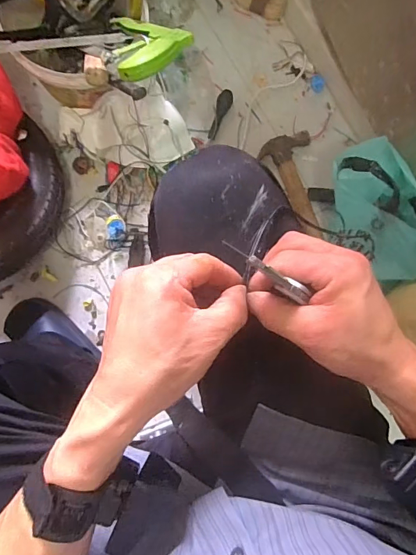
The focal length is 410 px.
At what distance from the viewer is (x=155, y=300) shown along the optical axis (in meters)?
0.256

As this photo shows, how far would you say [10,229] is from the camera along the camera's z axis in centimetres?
65.8

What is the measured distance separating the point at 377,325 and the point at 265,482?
17.6 centimetres

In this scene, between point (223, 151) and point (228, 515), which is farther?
point (223, 151)

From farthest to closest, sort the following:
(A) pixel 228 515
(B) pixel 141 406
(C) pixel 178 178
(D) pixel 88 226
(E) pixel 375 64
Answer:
(D) pixel 88 226 → (E) pixel 375 64 → (C) pixel 178 178 → (A) pixel 228 515 → (B) pixel 141 406

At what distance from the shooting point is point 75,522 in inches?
10.34

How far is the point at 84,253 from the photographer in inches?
30.78

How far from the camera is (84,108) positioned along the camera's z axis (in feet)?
2.517

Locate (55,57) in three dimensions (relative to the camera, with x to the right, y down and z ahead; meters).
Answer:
(-0.263, -0.379, 0.721)

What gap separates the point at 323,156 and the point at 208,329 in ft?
2.181

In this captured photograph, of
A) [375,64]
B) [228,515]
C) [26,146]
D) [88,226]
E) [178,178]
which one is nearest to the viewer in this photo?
[228,515]

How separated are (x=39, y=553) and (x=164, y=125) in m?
0.654

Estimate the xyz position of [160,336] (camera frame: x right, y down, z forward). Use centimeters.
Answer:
(-2.9, 3.6, 25.1)

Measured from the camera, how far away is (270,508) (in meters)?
0.294

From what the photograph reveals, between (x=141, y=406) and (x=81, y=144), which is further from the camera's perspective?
(x=81, y=144)

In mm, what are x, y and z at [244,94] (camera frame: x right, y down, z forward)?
(72, -363, 812)

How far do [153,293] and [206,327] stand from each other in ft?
0.132

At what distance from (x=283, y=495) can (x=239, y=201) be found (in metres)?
0.249

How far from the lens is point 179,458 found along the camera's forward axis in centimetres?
41.3

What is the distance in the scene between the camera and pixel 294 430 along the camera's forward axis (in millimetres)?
349

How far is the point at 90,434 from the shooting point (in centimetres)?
25.2

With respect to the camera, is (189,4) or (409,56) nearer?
(409,56)

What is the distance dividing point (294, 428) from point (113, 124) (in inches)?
24.74
